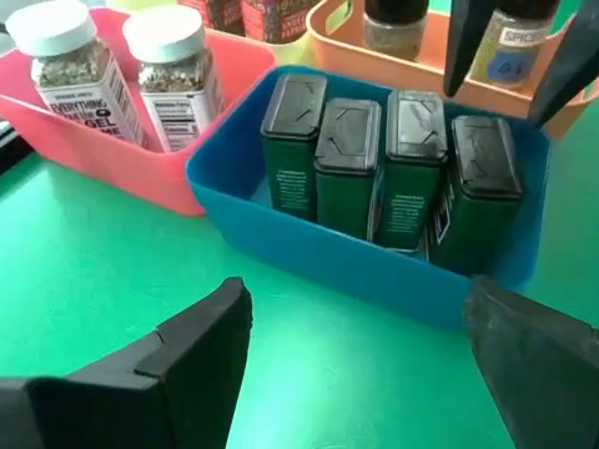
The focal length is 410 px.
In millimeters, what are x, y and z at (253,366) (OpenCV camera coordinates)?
(-25, 80, 229)

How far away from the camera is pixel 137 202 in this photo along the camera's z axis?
0.307 metres

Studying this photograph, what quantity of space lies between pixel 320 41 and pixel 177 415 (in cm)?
26.7

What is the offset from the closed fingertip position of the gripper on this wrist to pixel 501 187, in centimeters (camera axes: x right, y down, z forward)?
(8.0, -3.7, 7.7)

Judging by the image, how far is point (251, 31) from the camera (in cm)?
36.2

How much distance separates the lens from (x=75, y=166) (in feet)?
1.037

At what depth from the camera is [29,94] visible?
0.324 metres

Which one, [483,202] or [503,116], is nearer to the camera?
[483,202]

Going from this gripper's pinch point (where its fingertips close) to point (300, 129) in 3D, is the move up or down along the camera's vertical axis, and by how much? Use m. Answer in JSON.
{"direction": "up", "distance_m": 0.071}

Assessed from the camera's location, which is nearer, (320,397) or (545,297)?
(320,397)

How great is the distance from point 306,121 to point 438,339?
0.478ft

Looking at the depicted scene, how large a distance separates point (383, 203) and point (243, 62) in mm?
168

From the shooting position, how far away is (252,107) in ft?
0.885

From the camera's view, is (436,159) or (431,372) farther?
(431,372)

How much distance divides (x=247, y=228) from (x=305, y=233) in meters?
0.044

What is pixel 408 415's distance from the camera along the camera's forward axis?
0.681ft

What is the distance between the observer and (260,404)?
0.216 metres

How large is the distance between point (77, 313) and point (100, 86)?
14.6cm

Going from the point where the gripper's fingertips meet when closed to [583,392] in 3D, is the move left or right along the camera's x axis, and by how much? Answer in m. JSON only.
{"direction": "right", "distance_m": 0.030}

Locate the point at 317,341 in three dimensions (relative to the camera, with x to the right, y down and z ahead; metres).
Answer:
(0.011, 0.068, 0.235)

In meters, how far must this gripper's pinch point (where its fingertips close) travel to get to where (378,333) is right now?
0.138

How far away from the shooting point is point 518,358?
79mm

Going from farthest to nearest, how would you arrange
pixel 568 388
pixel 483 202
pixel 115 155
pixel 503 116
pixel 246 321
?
1. pixel 115 155
2. pixel 503 116
3. pixel 483 202
4. pixel 246 321
5. pixel 568 388

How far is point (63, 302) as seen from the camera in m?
0.260

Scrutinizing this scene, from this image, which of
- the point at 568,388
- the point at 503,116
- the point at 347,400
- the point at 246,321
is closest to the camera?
the point at 568,388

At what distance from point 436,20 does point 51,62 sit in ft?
1.001

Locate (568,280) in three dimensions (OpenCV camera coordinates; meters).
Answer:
(0.173, 0.036, 0.250)
